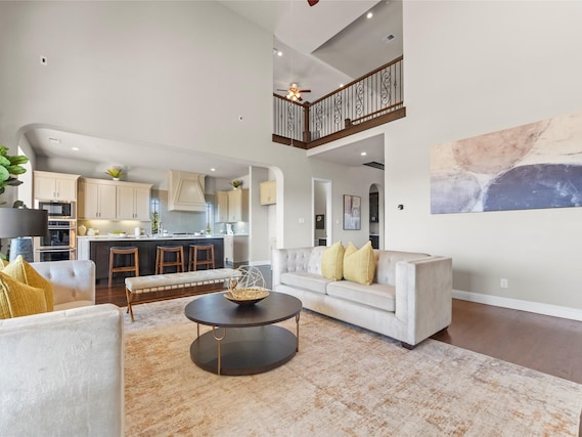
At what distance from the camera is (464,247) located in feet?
13.4

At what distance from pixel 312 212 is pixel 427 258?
4.30 metres

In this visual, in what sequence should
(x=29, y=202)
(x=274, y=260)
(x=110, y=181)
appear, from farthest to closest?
(x=110, y=181), (x=29, y=202), (x=274, y=260)

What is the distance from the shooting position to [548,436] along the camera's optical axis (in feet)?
4.77

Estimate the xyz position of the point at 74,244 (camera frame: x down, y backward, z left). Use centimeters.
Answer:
(61, -644, 519)

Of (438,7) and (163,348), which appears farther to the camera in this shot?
(438,7)

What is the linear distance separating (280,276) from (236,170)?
521 centimetres

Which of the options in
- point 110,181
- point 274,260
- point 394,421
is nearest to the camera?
point 394,421

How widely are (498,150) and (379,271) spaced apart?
2.40m

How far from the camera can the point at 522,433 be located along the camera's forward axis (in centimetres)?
147

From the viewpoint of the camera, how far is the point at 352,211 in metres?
7.92

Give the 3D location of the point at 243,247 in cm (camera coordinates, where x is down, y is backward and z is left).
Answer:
(89, -841, 146)

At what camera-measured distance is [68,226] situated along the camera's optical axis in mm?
6332

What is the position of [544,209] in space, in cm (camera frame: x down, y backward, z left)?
(-11, -337, -310)

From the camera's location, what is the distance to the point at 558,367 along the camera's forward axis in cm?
215

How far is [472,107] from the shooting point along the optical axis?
13.1ft

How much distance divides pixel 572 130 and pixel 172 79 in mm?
5684

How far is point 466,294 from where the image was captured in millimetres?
4078

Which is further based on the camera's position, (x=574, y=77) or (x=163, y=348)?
(x=574, y=77)

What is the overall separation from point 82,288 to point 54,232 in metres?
5.09

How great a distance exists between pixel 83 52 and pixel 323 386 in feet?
17.0

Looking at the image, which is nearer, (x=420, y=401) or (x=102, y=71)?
(x=420, y=401)

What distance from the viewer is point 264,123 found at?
19.4 ft
